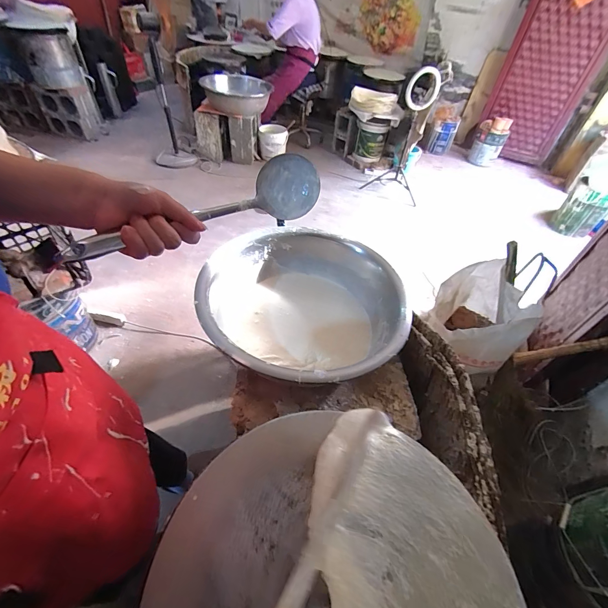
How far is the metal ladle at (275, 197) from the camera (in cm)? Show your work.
Opposite edges: (64, 263), (307, 159)
Physical size ≈ 34.1 cm
Apparent size = √((307 − 64)² + (263 − 159)²) = 264 px
Focal length ≈ 320 px
Depth = focal length × physical size / apparent size = 320 × 34.1 / 264 = 41.3 cm
